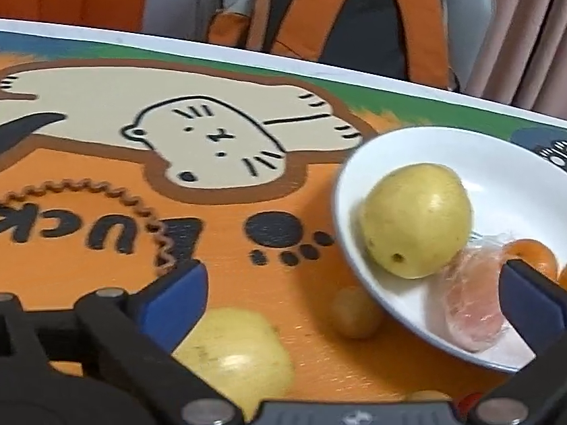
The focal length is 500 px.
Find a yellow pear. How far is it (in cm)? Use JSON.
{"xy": [414, 219], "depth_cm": 25.4}
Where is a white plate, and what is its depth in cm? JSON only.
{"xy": [523, 197], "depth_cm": 35.7}
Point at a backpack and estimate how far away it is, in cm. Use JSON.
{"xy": [362, 9], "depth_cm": 71.5}
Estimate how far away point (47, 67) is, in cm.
38.5
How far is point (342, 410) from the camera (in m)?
0.060
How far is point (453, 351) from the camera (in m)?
0.208
